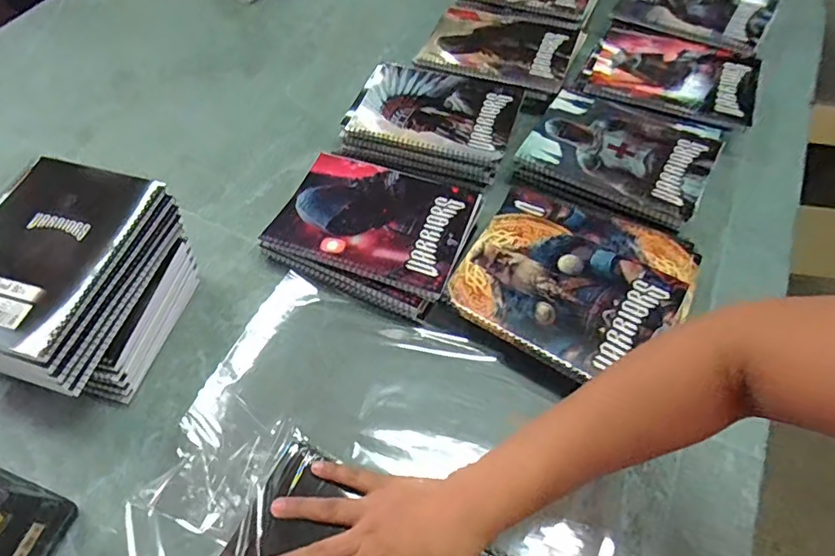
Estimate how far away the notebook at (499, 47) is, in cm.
74.1
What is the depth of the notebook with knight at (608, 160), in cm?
62.4
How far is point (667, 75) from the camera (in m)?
0.68
